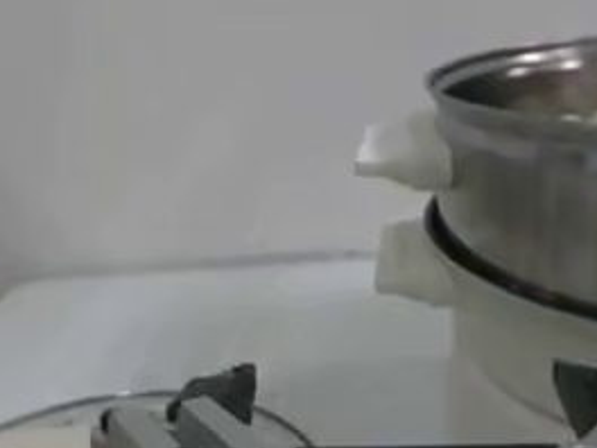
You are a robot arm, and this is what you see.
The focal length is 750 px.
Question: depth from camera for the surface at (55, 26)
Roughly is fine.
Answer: That's 0.73 m.

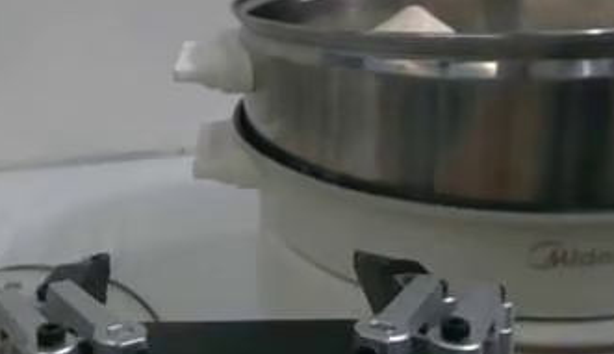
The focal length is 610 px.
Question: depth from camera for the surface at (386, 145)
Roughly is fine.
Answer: That's 0.28 m.

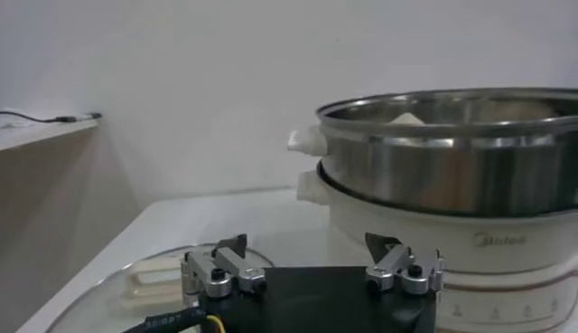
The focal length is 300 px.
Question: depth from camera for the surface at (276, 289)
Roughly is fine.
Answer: That's 0.16 m.

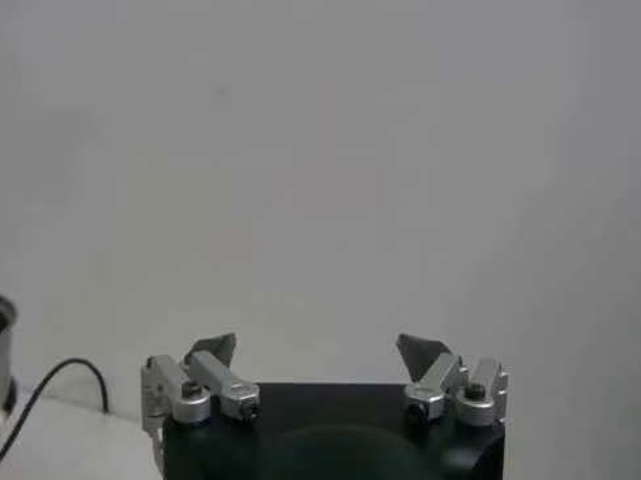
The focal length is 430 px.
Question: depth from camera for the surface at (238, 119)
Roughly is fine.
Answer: That's 0.53 m.

